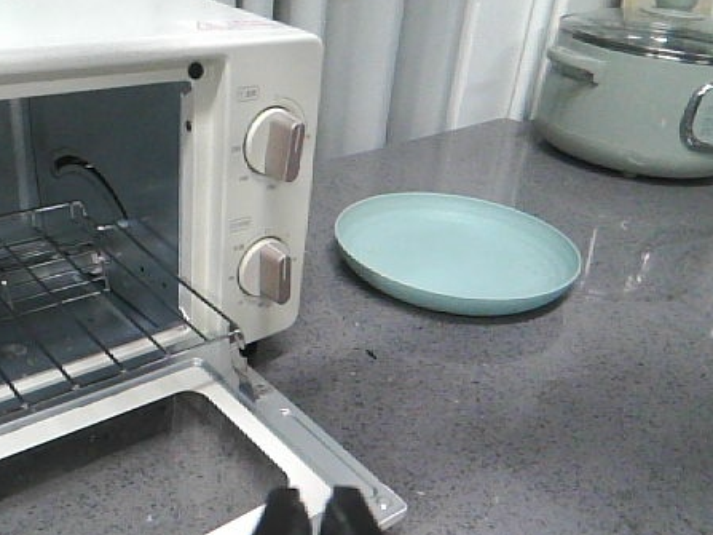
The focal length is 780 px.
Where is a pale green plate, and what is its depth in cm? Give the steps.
Position in the image: (447, 253)
Edge pixels: (335, 232), (575, 276)
Span in pixels = √((575 - 335)² + (276 - 232)²) = 244 px
Physical span ≈ 19.3 cm
Distance from the camera = focal length · physical span / span in pixels = 780 · 19.3 / 244 = 61.7 cm
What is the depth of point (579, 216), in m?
0.76
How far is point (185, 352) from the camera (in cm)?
43.9
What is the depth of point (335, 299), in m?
0.59
